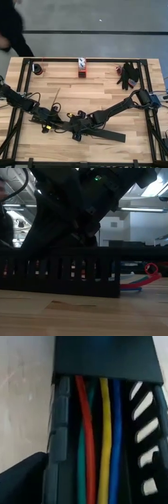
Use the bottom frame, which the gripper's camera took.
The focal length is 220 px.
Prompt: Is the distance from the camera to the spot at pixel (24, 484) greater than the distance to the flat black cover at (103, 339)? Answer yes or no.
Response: no

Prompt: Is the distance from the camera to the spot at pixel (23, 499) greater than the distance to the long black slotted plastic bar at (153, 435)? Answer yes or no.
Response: no

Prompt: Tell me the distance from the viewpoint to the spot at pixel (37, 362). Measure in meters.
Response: The camera is 0.149 meters from the spot at pixel (37, 362).

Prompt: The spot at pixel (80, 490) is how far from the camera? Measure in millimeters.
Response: About 102 millimeters.

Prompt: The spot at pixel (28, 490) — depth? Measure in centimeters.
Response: Depth: 7.7 centimeters.

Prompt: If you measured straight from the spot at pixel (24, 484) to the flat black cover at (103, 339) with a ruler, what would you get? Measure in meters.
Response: They're about 0.078 meters apart.

